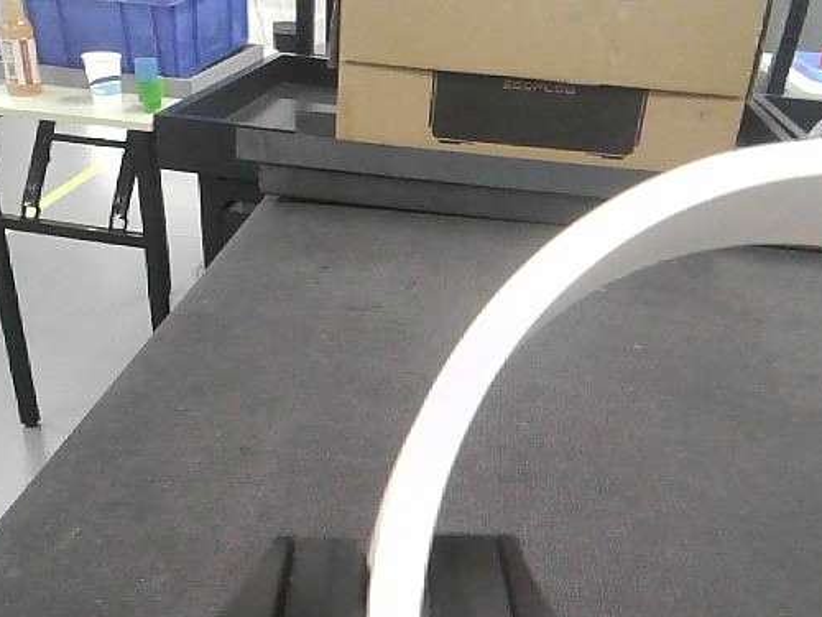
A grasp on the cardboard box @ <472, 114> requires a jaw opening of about 0.09m.
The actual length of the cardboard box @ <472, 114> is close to 0.46m.
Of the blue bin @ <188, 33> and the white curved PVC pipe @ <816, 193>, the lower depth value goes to the white curved PVC pipe.
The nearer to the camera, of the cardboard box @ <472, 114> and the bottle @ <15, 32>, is the cardboard box.
